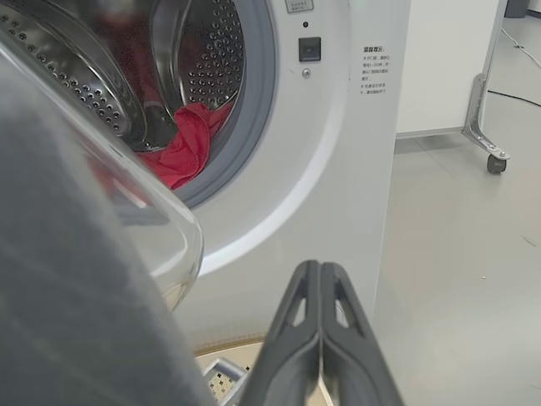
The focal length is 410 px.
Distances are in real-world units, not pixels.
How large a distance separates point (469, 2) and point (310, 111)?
0.83 m

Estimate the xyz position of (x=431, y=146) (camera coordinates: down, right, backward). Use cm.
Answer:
(-18.2, 52.0, -126.8)

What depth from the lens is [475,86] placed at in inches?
44.34

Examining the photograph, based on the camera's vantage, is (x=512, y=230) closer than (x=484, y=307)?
No

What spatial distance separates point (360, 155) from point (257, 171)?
11.5 centimetres

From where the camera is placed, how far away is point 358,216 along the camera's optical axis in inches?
19.42

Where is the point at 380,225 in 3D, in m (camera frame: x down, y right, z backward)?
(0.030, 0.142, -0.510)

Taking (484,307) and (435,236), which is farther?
(435,236)

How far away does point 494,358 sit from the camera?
0.61m

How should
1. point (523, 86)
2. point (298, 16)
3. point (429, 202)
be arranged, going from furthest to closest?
point (523, 86) → point (429, 202) → point (298, 16)

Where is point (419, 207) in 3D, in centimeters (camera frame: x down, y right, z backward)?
(1.1, 37.6, -99.0)

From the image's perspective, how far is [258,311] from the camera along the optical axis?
1.784 feet

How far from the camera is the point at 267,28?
0.38 m

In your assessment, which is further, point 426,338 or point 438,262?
point 438,262

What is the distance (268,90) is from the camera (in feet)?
1.33

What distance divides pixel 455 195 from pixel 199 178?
80.6cm

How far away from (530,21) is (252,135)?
11.026 ft

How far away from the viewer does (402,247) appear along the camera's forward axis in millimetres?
866

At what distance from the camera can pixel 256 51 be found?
0.39 metres

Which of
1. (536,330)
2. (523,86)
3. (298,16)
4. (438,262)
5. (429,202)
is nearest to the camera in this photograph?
(298,16)

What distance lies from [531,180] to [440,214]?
1.145 ft

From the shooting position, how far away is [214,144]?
0.45m

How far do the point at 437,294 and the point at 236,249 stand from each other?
45.7 centimetres
